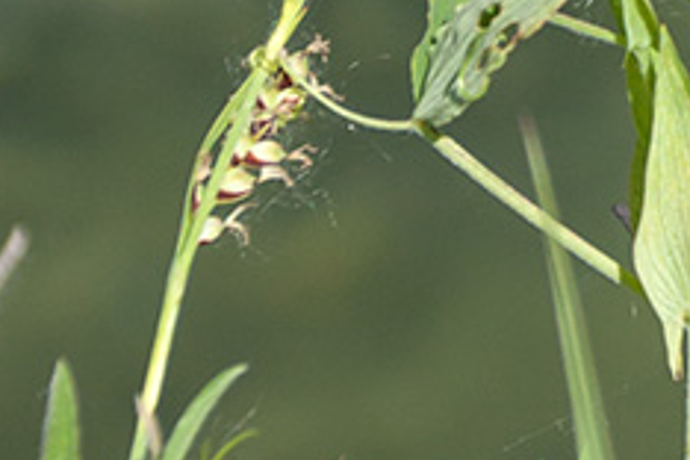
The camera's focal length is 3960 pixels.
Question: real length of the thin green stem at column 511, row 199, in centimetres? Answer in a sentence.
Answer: The span of the thin green stem at column 511, row 199 along its longest direction is 2.8 cm.

